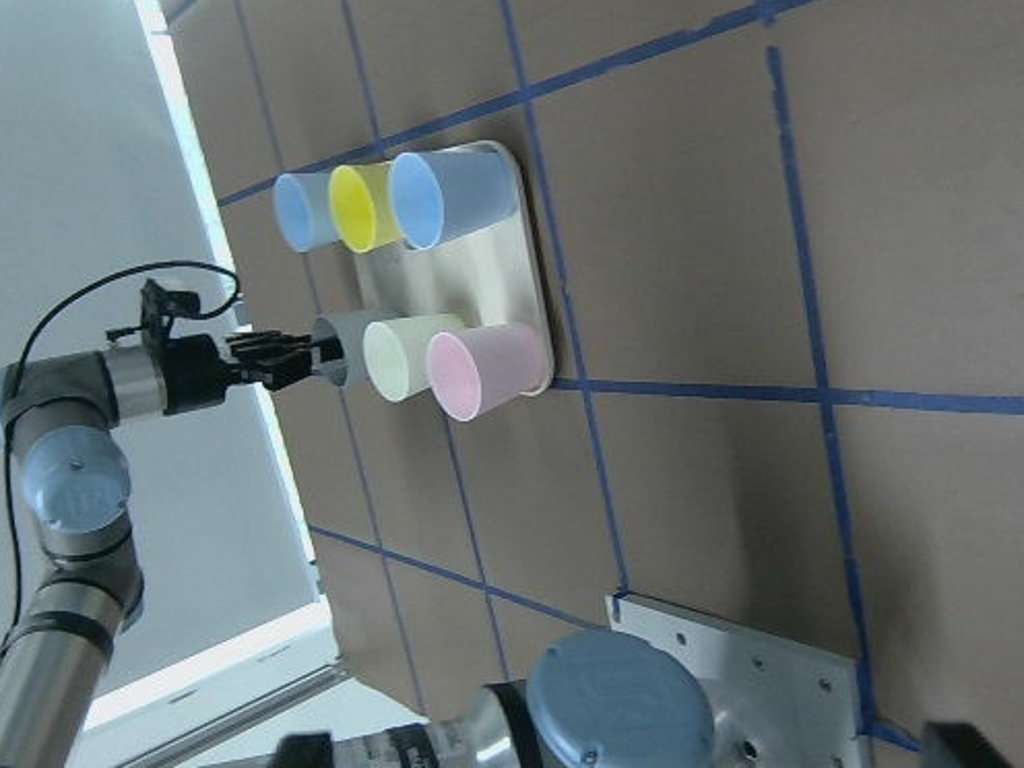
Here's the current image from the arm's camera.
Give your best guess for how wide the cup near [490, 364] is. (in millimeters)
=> 66 mm
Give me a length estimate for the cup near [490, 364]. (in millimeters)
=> 100 mm
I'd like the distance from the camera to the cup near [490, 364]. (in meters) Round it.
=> 0.78 m
